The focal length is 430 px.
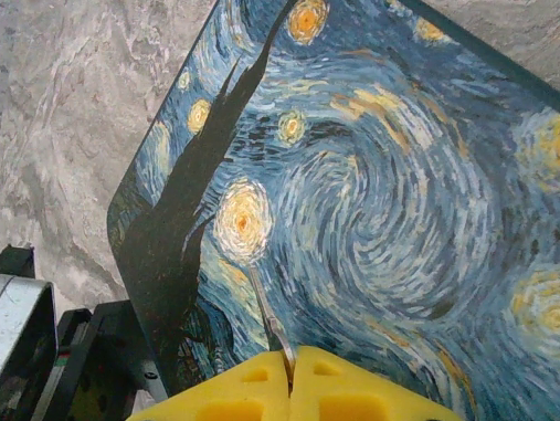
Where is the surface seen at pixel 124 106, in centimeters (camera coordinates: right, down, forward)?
(-11.8, -7.9, 32.8)

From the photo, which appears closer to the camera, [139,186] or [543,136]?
[543,136]

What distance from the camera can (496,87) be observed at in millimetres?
86

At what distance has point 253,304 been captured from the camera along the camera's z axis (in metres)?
0.117

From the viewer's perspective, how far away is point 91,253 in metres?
0.345

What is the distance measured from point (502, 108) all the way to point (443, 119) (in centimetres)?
1.2

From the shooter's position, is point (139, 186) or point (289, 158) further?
point (139, 186)

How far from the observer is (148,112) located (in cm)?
30.3

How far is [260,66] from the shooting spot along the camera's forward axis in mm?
128

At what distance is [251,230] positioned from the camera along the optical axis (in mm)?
122

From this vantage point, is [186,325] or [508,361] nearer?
[508,361]

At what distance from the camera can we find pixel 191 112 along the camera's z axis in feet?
0.486

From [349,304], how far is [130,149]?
258 mm

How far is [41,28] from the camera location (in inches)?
18.68

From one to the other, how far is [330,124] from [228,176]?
0.121 ft

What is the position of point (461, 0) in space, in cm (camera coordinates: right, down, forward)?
(6.7, -7.7, 15.6)

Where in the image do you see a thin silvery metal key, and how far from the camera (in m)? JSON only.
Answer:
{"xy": [271, 326], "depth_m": 0.112}

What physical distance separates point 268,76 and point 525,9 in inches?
3.58
